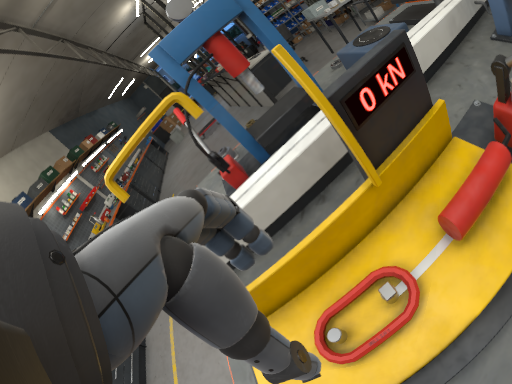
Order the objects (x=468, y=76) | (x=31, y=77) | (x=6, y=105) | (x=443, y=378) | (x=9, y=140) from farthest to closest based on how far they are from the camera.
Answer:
(x=9, y=140) → (x=31, y=77) → (x=6, y=105) → (x=468, y=76) → (x=443, y=378)

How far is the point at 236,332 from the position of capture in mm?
69

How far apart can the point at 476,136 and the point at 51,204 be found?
4886 mm

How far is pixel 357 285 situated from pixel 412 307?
3.87 inches

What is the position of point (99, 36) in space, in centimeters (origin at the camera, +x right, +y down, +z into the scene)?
(-299.0, -297.1, 305.3)

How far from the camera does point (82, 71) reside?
141.67 inches

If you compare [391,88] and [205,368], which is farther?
[205,368]

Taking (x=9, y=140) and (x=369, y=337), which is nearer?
(x=369, y=337)

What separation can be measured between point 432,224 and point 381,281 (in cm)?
12.5

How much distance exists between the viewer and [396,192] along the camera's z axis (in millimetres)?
364

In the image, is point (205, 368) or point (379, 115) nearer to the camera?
point (379, 115)

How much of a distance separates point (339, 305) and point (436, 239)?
0.611 feet

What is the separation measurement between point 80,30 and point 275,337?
442.2cm

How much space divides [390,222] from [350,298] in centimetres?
15.0

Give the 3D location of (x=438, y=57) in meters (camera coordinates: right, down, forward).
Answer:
(0.618, -0.455, 0.526)

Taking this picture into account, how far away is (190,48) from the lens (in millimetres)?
647

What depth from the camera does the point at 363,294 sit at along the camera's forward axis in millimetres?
320

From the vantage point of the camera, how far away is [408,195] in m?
0.363

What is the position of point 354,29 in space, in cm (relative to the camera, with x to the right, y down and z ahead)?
(215.3, -355.2, 393.1)

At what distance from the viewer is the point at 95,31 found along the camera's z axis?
2.765 m

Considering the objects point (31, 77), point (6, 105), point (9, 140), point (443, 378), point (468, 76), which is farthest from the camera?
point (9, 140)

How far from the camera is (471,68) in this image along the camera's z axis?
1.451 feet

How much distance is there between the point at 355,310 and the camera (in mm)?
312
